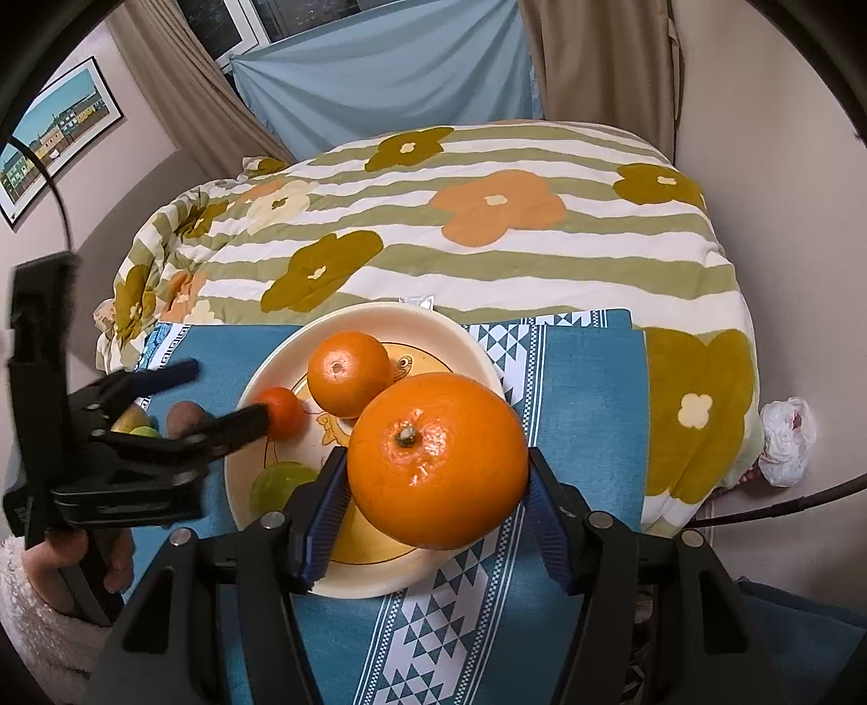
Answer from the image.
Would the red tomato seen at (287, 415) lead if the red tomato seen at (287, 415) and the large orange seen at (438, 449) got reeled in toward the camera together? no
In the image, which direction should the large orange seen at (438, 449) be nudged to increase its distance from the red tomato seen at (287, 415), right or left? right
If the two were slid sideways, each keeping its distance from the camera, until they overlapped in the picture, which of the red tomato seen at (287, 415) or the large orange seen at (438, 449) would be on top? the large orange
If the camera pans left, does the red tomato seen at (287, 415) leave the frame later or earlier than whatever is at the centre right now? later
